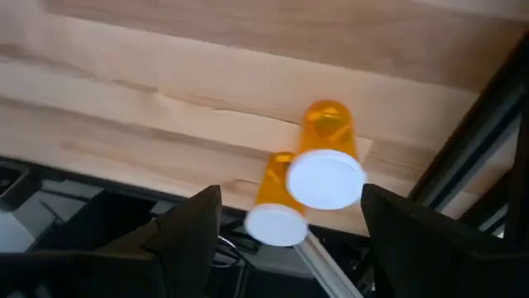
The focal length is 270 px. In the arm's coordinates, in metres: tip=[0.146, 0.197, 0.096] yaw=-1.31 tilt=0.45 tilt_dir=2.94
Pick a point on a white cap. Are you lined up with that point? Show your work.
White cap: pixel (326, 175)
Spot straight below the gripper: (318, 75)
Offset right in the image ≈ 0.014 m
Offset up in the image ≈ -0.029 m
Image right, in the arm's axes = (cos(yaw), sin(yaw)) = (cos(-1.31), sin(-1.31)) = (0.258, -0.966)
Image up, in the arm's axes = (-sin(yaw), cos(yaw)) = (0.966, 0.258)
Move = offset right × image right + offset up × image up = 0.014 × (0.258, -0.966) + (-0.029) × (0.966, 0.258) = (-0.024, -0.021) m
Goal = tip + move = (0.146, 0.197) + (-0.024, -0.021) = (0.122, 0.176) m
Distance to move = √((-0.024)² + (-0.021)²) = 0.032 m
Lined up (within 0.02 m)? 0.032 ≥ 0.02, so no
